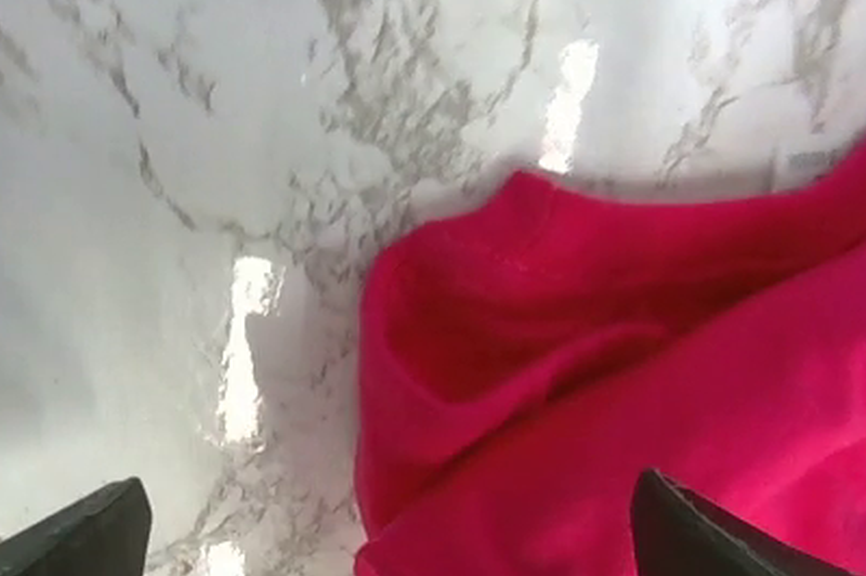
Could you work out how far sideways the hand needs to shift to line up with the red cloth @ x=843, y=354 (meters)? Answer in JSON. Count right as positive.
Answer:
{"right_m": 0.09}
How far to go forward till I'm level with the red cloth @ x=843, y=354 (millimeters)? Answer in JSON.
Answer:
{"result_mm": 33}
